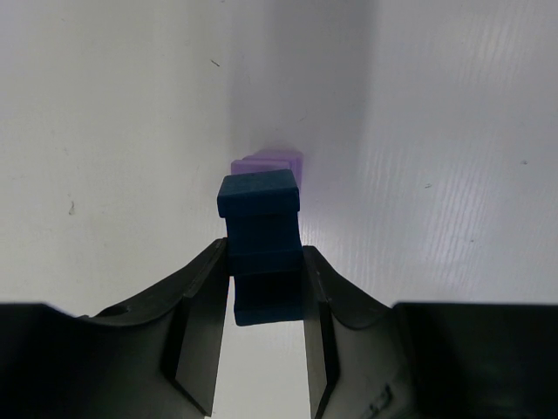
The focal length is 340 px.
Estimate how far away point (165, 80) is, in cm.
22.4
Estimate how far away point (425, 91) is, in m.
0.21
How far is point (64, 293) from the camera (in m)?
0.28
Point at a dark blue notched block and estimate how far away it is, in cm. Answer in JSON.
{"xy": [266, 192], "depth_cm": 12.6}
